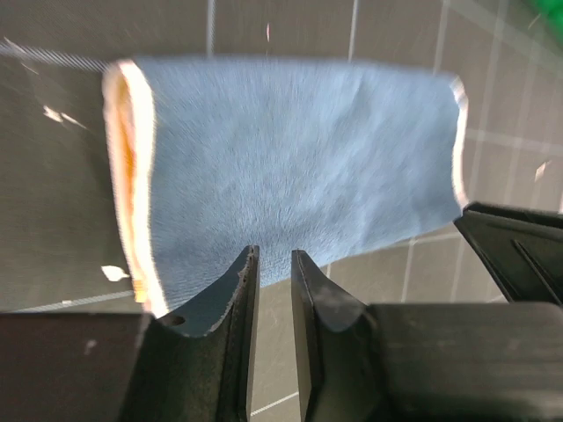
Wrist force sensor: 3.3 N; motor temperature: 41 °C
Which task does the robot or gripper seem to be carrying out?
It seems to be handling or folding a cloth.
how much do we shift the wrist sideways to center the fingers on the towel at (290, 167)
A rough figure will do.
Taken left-right from the claw, the towel at (290, 167) is located 1 cm to the right.
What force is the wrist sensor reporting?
3.3 N
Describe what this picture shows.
A blue cloth with pale edges lies on a dark surface marked with light lines, with black gripper fingers in the foreground.
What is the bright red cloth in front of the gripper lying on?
The cloth is blue, not red; it's on a dark, lined surface.
